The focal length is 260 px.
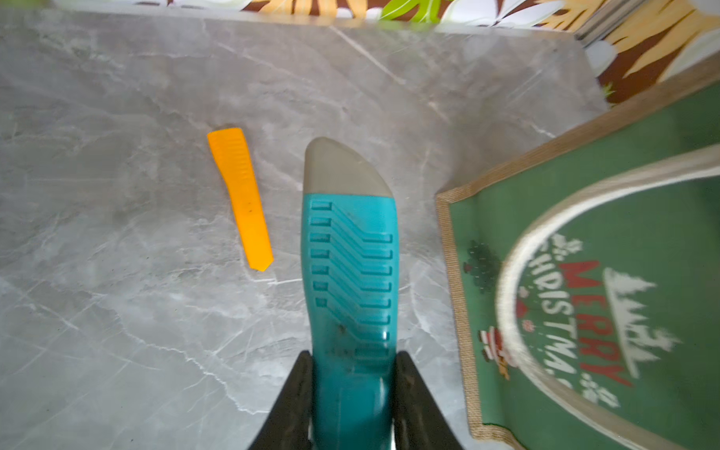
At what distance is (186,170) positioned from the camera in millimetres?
258

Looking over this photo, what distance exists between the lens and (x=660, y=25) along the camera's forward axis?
17.97 inches

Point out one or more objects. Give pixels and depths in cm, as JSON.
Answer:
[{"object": "orange plastic strip", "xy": [241, 197], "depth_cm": 25.5}, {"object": "teal art knife", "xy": [350, 262], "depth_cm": 8.6}]

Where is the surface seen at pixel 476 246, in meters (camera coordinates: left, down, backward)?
(-0.131, 0.022, -0.302)

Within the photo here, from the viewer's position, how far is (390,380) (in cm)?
8.5

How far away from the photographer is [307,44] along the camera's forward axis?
33.0cm

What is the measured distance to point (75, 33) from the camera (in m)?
0.254

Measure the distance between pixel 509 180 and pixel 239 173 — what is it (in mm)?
263

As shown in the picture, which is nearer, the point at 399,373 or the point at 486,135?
the point at 399,373

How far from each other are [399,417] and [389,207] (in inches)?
2.41

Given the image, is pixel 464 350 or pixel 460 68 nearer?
pixel 464 350

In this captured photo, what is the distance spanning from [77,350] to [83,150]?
165mm

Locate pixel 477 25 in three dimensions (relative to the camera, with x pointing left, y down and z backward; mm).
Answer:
(-205, -328, -461)

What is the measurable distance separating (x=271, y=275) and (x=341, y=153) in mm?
201

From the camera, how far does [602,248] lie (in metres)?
0.184

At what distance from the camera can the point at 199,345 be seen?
233 mm

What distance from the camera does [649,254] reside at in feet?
0.530

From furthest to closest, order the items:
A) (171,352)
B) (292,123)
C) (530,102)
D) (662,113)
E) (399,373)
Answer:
(530,102) > (292,123) > (171,352) > (662,113) > (399,373)
